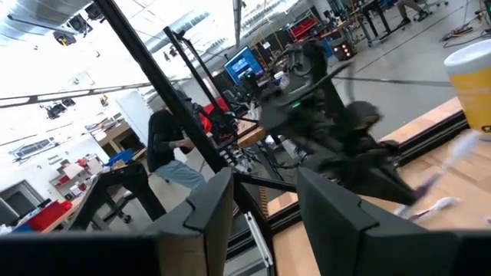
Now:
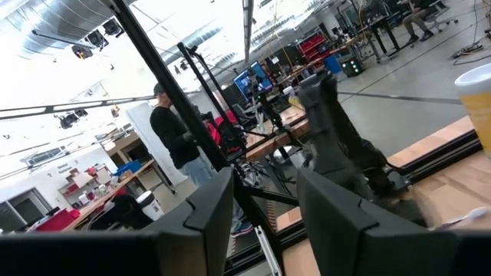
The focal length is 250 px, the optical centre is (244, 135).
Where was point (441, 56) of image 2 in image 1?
[431, 38]
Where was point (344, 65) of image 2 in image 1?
[335, 49]
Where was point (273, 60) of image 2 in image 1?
[264, 45]
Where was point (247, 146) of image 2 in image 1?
[238, 133]
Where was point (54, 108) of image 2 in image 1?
[38, 98]
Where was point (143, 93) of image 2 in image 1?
[131, 81]
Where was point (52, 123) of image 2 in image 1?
[39, 114]
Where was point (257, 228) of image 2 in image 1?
[247, 214]
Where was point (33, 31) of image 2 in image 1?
[9, 15]
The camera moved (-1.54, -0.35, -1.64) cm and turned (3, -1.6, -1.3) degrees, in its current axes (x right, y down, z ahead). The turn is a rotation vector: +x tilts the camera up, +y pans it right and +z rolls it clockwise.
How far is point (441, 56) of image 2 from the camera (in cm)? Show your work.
Match in image 1: (431, 38)
Lens distortion: small
Without the rotation = (431, 38) rotated by (-3, 1.6, 1.3) degrees = (441, 55)
Shift in y = 55 - 56 = -1 px, too small to triangulate
Estimated depth ≈ 404.1 cm
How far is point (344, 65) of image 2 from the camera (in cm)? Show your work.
Match in image 1: (335, 49)
Lens distortion: small
Without the rotation = (335, 49) rotated by (-3, 1.6, 1.3) degrees = (343, 65)
Shift in x = 343 - 344 = -1 px, too small to triangulate
Estimated depth ≈ 564.4 cm
